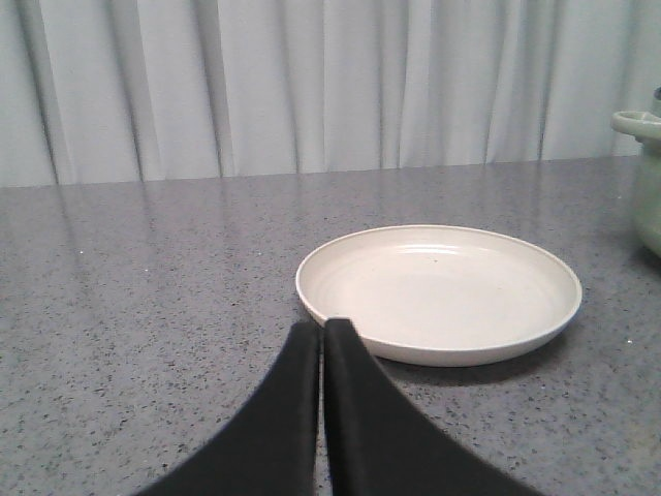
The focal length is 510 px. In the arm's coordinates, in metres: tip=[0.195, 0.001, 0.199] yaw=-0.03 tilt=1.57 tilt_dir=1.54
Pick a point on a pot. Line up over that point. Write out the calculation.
Pot: at (641, 124)
Where the gripper would land: below the picture
Gap right in the picture ≈ 0.231 m
Gap up in the picture ≈ 0.255 m
Picture right, in the arm's axes = (cos(yaw), sin(yaw)) = (cos(-0.03), sin(-0.03)) = (1.000, -0.030)
Picture up, in the arm's axes = (-sin(yaw), cos(yaw)) = (0.030, 1.000)
Move = gap right * picture right + gap up * picture up = 0.231 * (1.000, -0.030) + 0.255 * (0.030, 1.000) = (0.239, 0.248) m
Goal = tip + move = (0.195, 0.001) + (0.239, 0.248) = (0.434, 0.249) m
Length of the move = sqrt(0.239^2 + 0.248^2) = 0.344 m
Already lined up (within 0.02 m)? 0.344 >= 0.02, so no
